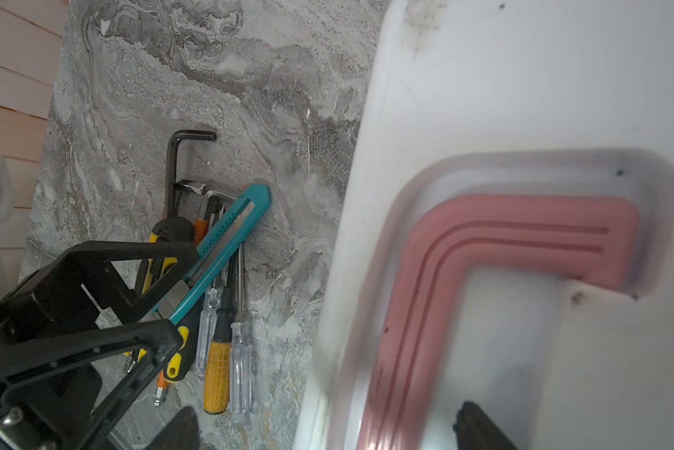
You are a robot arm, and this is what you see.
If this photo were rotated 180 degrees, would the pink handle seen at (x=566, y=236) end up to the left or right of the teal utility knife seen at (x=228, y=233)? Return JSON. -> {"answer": "left"}
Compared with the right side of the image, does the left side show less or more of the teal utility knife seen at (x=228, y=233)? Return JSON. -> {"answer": "more"}
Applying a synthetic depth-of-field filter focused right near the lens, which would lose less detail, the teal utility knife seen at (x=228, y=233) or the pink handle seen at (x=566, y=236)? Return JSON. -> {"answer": "the pink handle"}
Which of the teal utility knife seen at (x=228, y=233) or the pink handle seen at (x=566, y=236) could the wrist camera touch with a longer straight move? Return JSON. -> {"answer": "the teal utility knife"}
